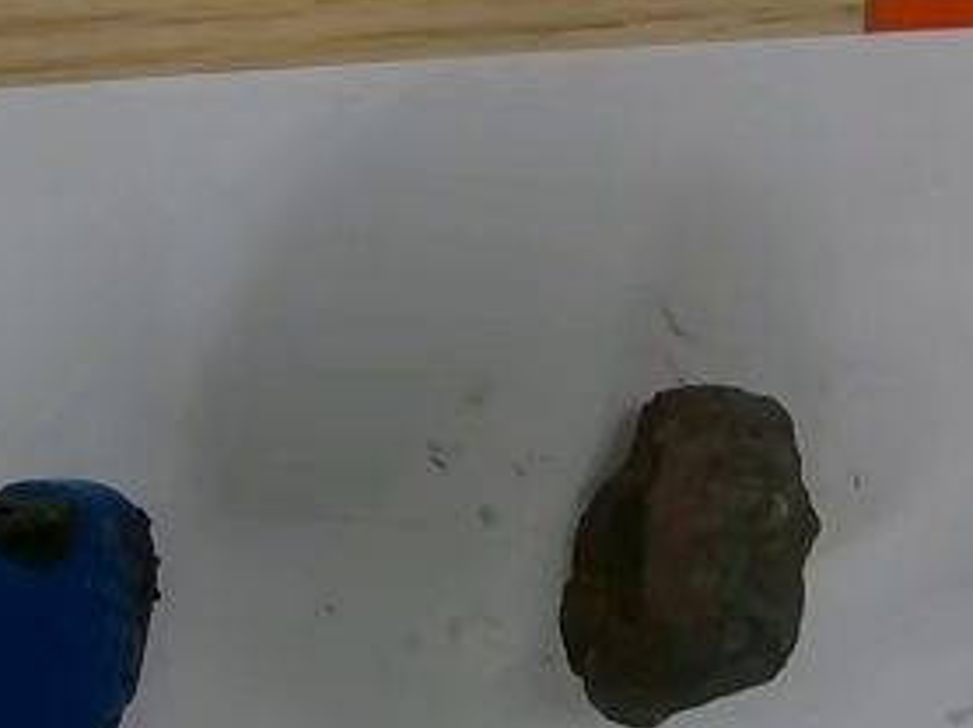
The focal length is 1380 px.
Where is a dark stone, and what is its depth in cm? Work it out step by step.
Location: (684, 600)
Endpoints: (659, 721), (726, 388)
Apparent size = sqrt((726 - 659)^2 + (721 - 388)^2) = 340 px
Physical size ≈ 2.9 cm
Depth = focal length * physical size / apparent size = 1380 * 2.9 / 340 = 11.8 cm
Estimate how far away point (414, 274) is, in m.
0.12
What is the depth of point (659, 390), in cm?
12.4
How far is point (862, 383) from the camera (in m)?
0.12
